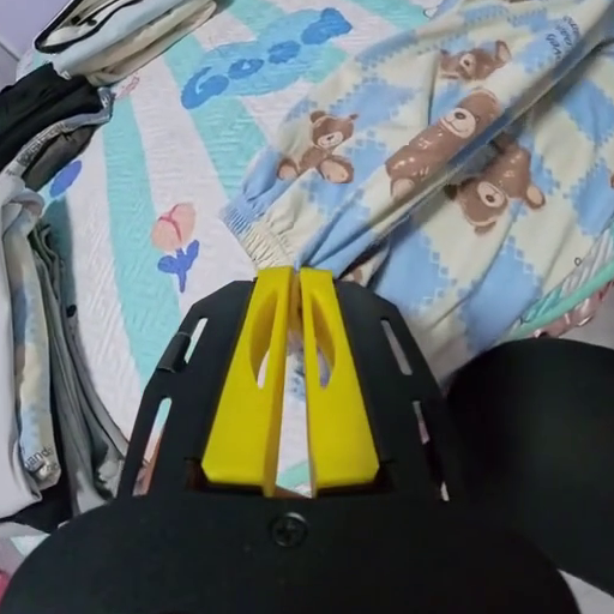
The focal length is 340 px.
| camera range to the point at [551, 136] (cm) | 30.6 |
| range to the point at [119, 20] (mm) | 511 |
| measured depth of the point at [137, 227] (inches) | 18.1 |
